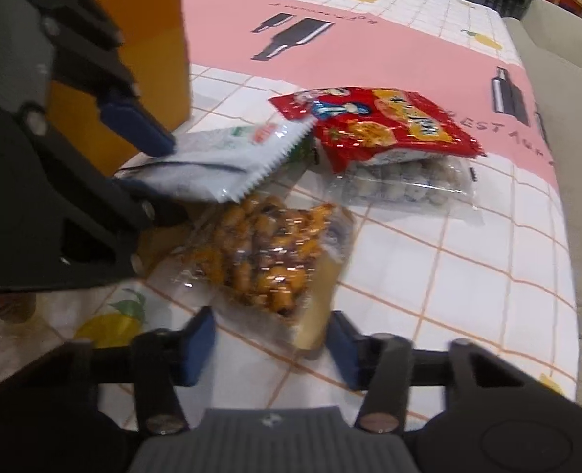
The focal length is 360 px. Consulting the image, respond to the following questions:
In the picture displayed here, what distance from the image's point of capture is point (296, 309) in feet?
0.486

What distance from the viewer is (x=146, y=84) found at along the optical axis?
0.208 m

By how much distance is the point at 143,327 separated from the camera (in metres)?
0.160

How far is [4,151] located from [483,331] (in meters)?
0.210

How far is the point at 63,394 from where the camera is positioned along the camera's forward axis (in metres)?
0.057

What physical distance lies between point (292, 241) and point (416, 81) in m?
0.270

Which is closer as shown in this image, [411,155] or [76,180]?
[76,180]

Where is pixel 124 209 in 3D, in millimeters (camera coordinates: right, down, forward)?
(-54, -9, 110)

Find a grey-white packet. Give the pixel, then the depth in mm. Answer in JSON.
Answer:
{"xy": [224, 153], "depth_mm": 161}

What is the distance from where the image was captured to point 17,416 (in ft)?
0.154

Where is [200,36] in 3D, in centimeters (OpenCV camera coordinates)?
(-10.5, -23.9, 38.2)

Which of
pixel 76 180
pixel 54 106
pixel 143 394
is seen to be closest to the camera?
pixel 143 394

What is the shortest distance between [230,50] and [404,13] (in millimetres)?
351

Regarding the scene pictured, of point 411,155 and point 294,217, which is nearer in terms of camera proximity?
point 294,217

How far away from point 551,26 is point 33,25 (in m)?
0.994

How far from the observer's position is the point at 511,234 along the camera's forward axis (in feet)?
0.696

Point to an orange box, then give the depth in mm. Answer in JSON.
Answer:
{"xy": [146, 48], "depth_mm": 192}

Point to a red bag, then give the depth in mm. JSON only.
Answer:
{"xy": [380, 124], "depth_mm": 198}

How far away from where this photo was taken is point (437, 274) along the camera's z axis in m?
0.190

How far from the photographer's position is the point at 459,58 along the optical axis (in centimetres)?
40.3
